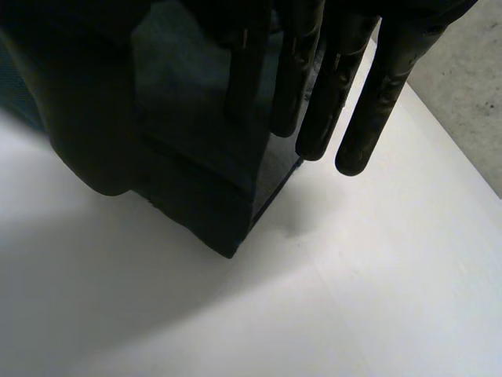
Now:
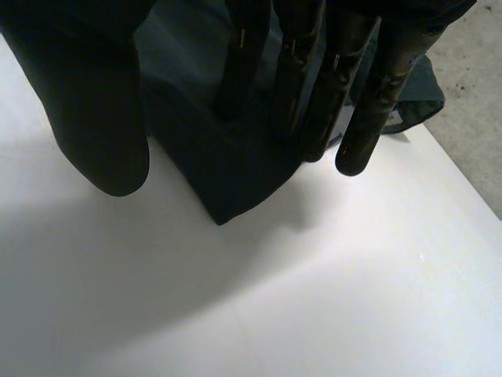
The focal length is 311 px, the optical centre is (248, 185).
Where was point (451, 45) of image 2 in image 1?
[481, 66]
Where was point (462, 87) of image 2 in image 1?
[491, 105]
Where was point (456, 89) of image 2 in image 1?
[485, 107]
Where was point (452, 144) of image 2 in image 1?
[480, 159]
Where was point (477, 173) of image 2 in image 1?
out of view
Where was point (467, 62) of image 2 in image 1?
[497, 82]
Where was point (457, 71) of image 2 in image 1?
[487, 90]
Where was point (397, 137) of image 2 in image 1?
hidden
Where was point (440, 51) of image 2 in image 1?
[470, 71]
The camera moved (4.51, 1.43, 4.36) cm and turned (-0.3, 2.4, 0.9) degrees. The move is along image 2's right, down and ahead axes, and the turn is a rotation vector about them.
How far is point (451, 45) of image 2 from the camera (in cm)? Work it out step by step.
Match in image 1: (481, 66)
Lens distortion: small
Without the rotation = (481, 66) rotated by (0.3, -2.4, -0.9) degrees = (460, 64)
Parallax in y = 64 − 45 = 19 px
Pixels from centre = 64 − 185 = -121 px
Depth = (focal length × move down − pixels from centre × move ahead) / parallax = (311 × 1.43 − (-121) × 4.36) / 19 = (444.73 − (-527.56)) / 19 = 972.29 / 19 = 51.2 cm
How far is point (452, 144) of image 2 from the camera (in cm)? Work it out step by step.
Match in image 1: (480, 159)
Lens distortion: small
Without the rotation = (480, 159) rotated by (0.3, -2.4, -0.9) degrees = (460, 155)
Parallax in y = 155 − 144 = 11 px
Pixels from centre = 155 − 185 = -30 px
Depth = (focal length × move down − pixels from centre × move ahead) / parallax = (311 × 1.43 − (-30) × 4.36) / 11 = (444.73 − (-130.8)) / 11 = 575.53 / 11 = 52.3 cm
